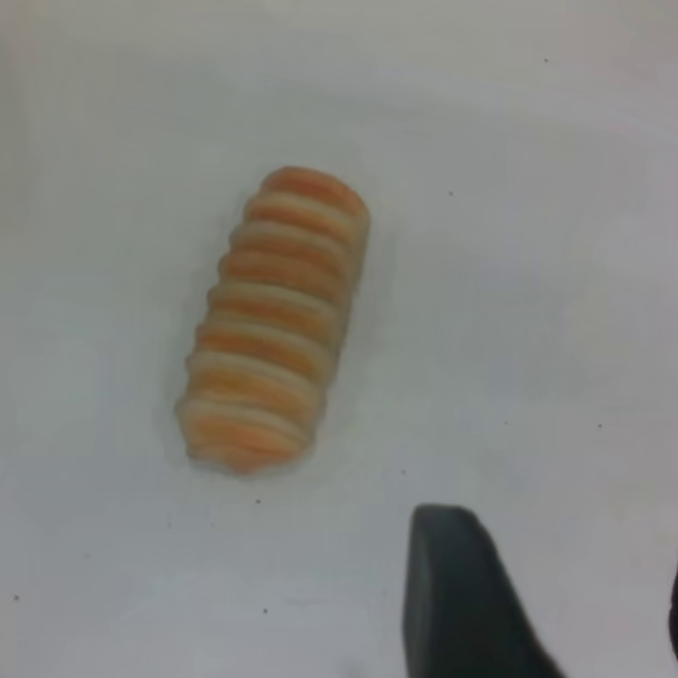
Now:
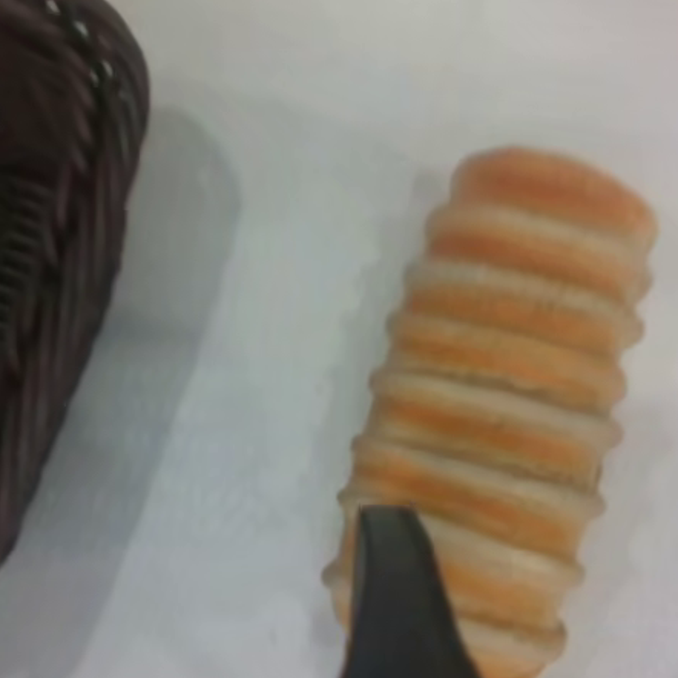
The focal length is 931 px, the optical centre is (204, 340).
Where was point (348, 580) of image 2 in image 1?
[190, 398]
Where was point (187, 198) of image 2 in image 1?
[96, 200]
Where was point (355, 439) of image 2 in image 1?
[198, 326]
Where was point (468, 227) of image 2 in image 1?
[266, 205]
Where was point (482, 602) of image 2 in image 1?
[267, 400]
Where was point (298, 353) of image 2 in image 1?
[164, 293]
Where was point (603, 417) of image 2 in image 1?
[338, 309]
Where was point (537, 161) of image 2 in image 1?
[305, 174]
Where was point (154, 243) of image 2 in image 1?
[73, 225]
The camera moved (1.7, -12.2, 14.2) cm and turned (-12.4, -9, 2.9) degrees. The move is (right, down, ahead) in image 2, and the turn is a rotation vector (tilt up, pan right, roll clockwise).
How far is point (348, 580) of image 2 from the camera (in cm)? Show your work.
Same point in image 1: (190, 398)
Lens distortion: small
Without the rotation = (190, 398) rotated by (12.4, 9, -2.9) degrees = (336, 191)
Shift in y = 191 - 580 = -389 px
Pixels from centre = 191 - 340 = -149 px
Depth = (focal length × move down - pixels from centre × move ahead) / shift = (931 × (-12.2) - (-149) × 14.2) / (-389) = (-11358.2 - (-2115.8)) / (-389) = -9242.4 / (-389) = 23.8 cm
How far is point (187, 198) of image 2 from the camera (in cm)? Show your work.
Same point in image 1: (96, 200)
Lens distortion: small
Without the rotation = (96, 200) rotated by (12.4, 9, -2.9) degrees = (229, -13)
Shift in y = -13 - 198 = -211 px
Pixels from centre = -13 - 340 = -353 px
Depth = (focal length × move down - pixels from centre × move ahead) / shift = (931 × (-12.2) - (-353) × 14.2) / (-211) = (-11358.2 - (-5012.6)) / (-211) = -6345.6 / (-211) = 30.1 cm
